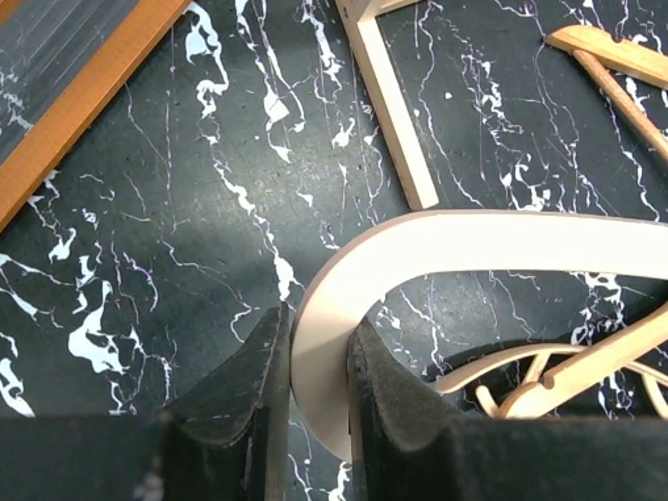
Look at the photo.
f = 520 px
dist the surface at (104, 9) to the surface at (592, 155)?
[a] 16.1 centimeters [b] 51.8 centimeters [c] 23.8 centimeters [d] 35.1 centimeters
d
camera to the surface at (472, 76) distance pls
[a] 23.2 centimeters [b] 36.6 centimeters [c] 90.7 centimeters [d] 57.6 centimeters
b
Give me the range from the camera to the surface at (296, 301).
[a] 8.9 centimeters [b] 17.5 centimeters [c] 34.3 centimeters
c
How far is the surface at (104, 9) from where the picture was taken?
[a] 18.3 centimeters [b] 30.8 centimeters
b
